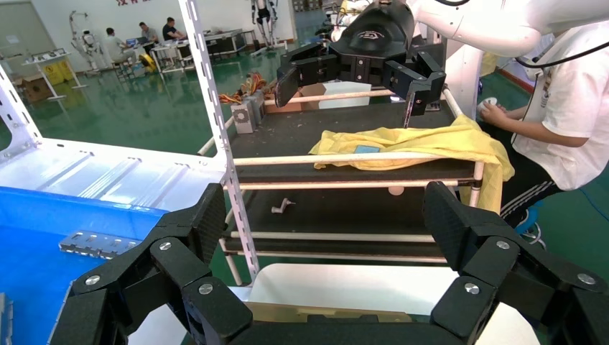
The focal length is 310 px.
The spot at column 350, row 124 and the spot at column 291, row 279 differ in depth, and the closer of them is the spot at column 291, row 279.
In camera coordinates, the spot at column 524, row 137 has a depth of 1.33 m.
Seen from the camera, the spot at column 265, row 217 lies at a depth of 1.71 m.
